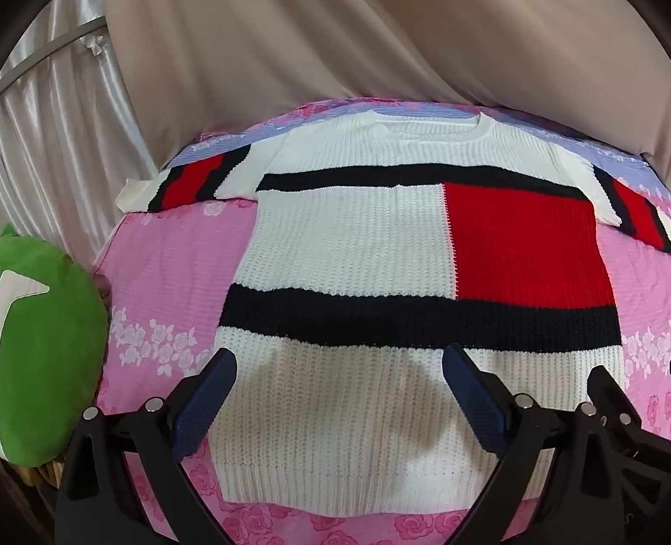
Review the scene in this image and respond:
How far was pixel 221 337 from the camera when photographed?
0.218 m

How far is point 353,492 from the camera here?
142mm

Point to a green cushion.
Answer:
(47, 337)

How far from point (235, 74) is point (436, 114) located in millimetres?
433

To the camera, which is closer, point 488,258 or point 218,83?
point 488,258

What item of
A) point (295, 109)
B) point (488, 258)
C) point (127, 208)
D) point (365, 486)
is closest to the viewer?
point (365, 486)

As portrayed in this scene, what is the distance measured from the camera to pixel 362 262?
247mm

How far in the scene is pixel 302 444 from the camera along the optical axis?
0.560 feet

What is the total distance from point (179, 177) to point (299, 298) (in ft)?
1.266

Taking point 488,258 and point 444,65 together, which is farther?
point 444,65

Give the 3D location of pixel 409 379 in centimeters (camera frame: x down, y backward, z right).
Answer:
(8.2, -18.6, 5.7)

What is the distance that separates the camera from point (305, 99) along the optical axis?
20.08 inches

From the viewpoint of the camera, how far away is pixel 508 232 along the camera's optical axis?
0.239 metres

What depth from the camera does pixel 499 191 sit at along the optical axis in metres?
0.272

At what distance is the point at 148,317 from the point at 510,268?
0.410 meters

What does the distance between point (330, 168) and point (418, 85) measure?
327 millimetres

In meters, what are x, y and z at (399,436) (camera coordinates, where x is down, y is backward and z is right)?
(0.121, -0.163, 0.047)

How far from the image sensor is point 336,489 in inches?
5.69

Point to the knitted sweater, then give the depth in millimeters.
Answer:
(407, 267), 237 millimeters
